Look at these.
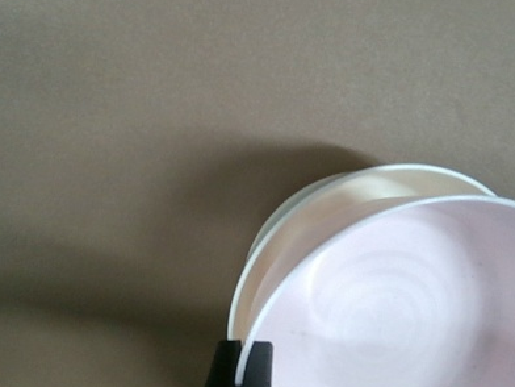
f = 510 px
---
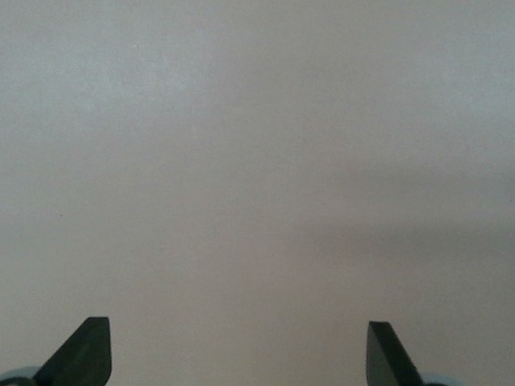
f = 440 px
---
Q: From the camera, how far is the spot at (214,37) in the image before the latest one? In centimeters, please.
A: 18.7 cm from the camera.
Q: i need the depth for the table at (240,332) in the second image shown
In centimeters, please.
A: Estimated at 63.6 cm.
